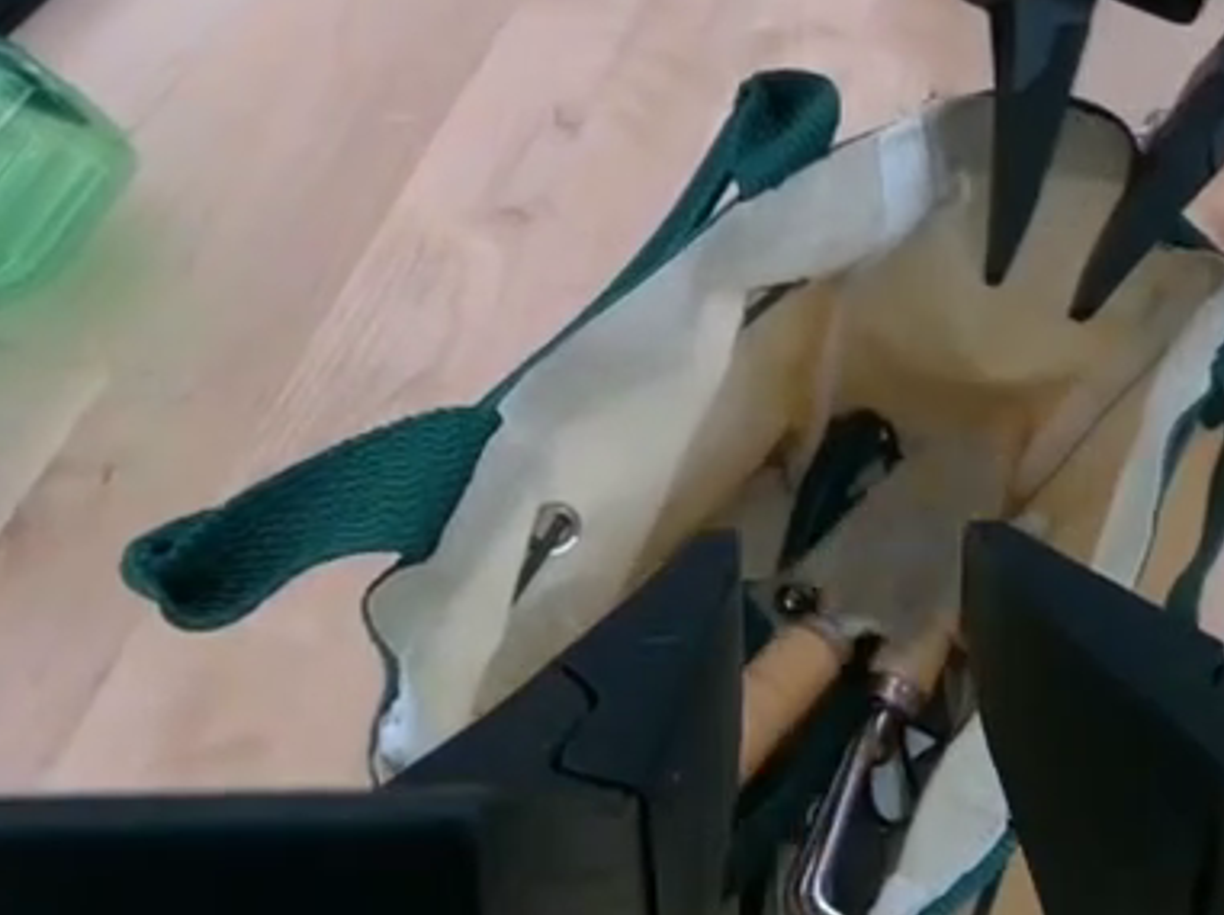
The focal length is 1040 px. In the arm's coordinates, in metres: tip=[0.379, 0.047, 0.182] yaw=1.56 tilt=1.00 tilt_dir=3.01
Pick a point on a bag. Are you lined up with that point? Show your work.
Bag: pixel (901, 338)
Spot straight below the gripper: (664, 896)
Error right in the picture ≈ 0.051 m
Error up in the picture ≈ 0.125 m
Picture right, in the arm's axes = (cos(yaw), sin(yaw)) = (cos(1.56), sin(1.56)) = (0.011, 1.000)
Picture up, in the arm's axes = (-sin(yaw), cos(yaw)) = (-1.000, 0.011)
Move = error right · picture right + error up · picture up = 0.051 · (0.011, 1.000) + 0.125 · (-1.000, 0.011) = (-0.124, 0.052) m
New position = tip + move = (0.379, 0.047) + (-0.124, 0.052) = (0.255, 0.099) m
Length of the move = √((-0.124)² + 0.052²) = 0.134 m
Lined up (within 0.02 m)? 0.134 ≥ 0.02, so no
